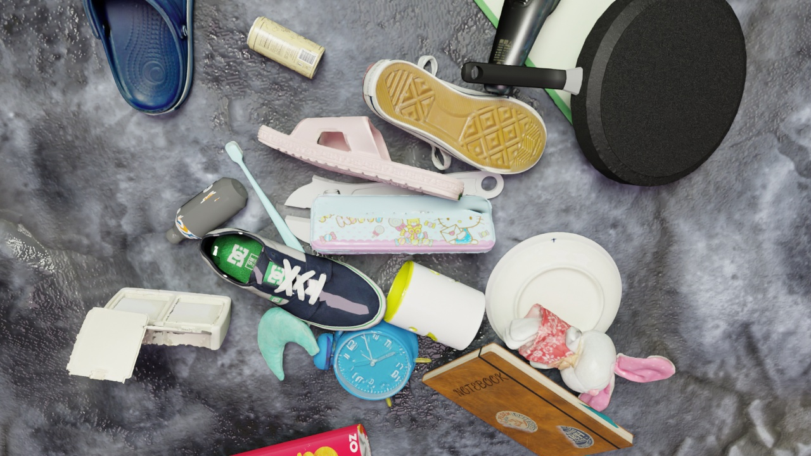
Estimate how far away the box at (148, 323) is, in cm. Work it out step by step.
Edges: (79, 332), (222, 344)
True size across the view ≈ 16.6 cm
Size in pixels = √((222 - 79)² + (344 - 332)²) = 144 px
Focal length ≈ 580 px
Distance from the camera = focal length × true size / size in pixels = 580 × 16.6 / 144 = 66.9 cm
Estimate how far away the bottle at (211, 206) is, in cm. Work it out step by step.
Edges: (167, 239), (243, 185)
True size across the view ≈ 11.3 cm
Size in pixels = √((243 - 167)² + (239 - 185)²) = 93 px
Distance from the camera = focal length × true size / size in pixels = 580 × 11.3 / 93 = 70.5 cm
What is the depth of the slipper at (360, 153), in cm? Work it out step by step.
Edges: (258, 134), (463, 184)
True size across the view ≈ 23.9 cm
Size in pixels = √((463 - 258)² + (184 - 134)²) = 211 px
Distance from the camera = focal length × true size / size in pixels = 580 × 23.9 / 211 = 65.7 cm
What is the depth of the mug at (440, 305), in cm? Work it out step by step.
Edges: (390, 287), (480, 326)
True size across the view ≈ 12.4 cm
Size in pixels = √((480 - 390)² + (326 - 287)²) = 98 px
Distance from the camera = focal length × true size / size in pixels = 580 × 12.4 / 98 = 73.4 cm
